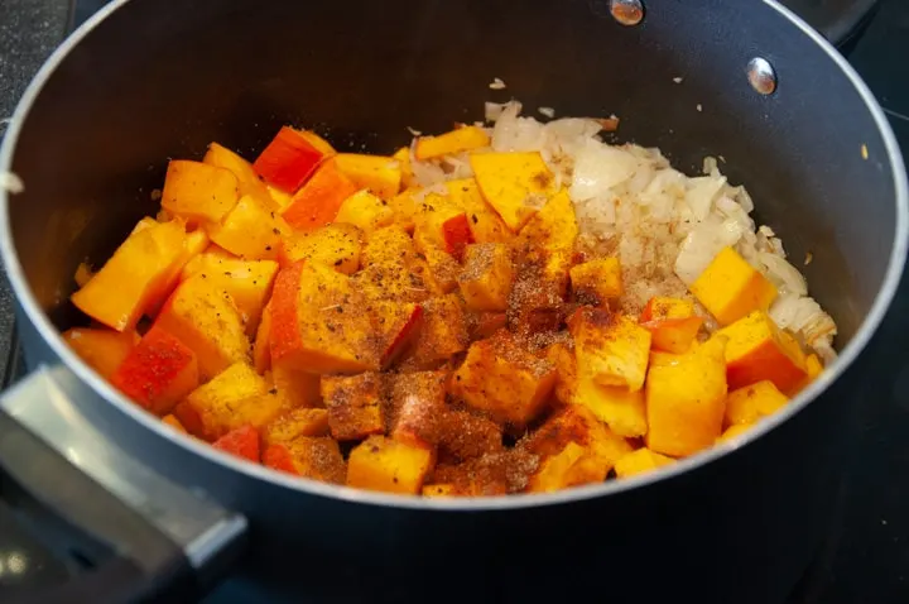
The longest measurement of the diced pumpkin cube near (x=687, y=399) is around 0.029 m.
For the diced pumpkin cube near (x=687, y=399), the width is 0.019 m.
